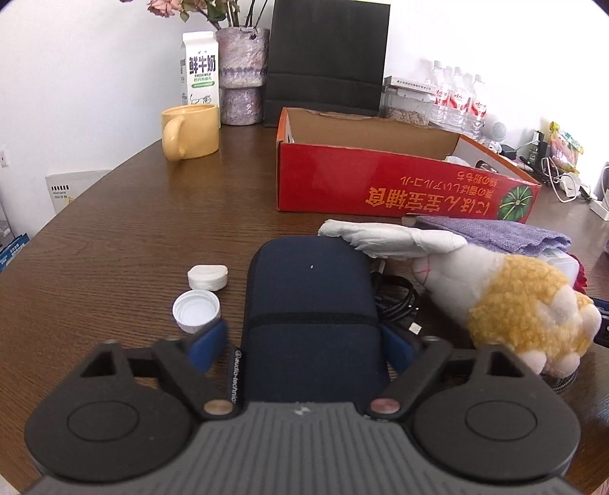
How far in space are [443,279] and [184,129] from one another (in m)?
0.39

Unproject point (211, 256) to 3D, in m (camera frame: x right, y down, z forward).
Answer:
(-0.073, 0.001, 0.220)

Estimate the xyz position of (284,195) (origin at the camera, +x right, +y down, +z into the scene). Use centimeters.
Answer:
(-1.8, -5.6, 26.6)

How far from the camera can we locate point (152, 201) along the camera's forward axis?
0.947ft

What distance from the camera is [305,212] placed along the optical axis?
0.28m

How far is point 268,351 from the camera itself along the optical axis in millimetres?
123

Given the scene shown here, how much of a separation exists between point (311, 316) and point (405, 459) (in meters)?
0.10

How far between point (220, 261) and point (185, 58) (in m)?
0.50

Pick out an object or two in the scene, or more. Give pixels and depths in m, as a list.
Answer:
- navy audio-technica case (310, 316): 0.136 m
- paw toy (525, 304): 0.097 m

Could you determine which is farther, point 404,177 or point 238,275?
point 404,177

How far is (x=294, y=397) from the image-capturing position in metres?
0.11

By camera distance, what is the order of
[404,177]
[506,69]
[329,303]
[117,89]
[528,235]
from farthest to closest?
[117,89], [506,69], [404,177], [528,235], [329,303]

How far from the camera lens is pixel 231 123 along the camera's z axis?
1.974 ft

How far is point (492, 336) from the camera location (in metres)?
0.11

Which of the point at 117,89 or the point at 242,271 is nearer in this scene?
the point at 242,271

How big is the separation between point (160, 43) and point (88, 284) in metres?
0.74

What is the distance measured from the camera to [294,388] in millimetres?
110

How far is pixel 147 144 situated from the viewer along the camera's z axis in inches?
28.75
